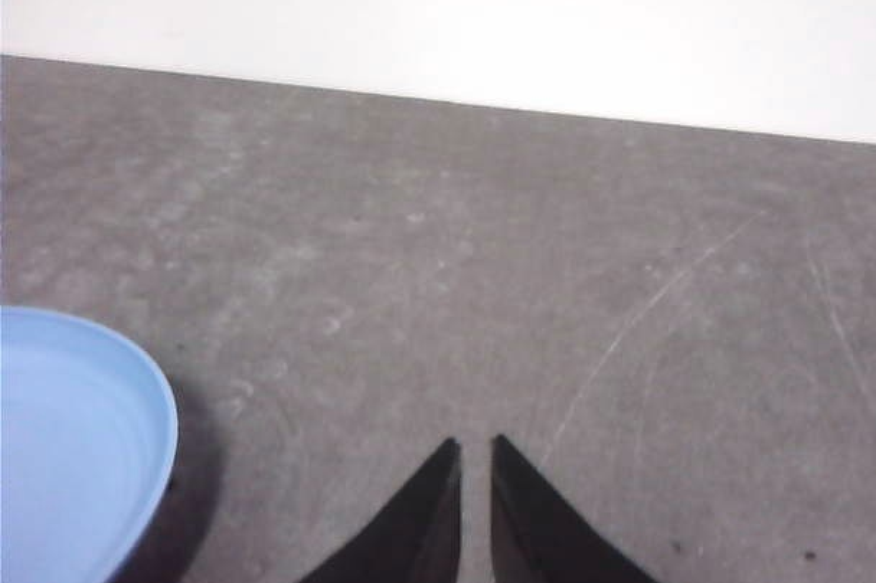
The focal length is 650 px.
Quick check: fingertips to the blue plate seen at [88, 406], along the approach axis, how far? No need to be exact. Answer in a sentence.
Ignoring sideways offset, the blue plate seen at [88, 406] is ahead of the fingertips along the gripper's pointing direction by 13 cm.

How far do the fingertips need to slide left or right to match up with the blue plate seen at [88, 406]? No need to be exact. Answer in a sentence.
Lining my fingers up with the blue plate seen at [88, 406] takes a sideways move of 16 cm to the left.

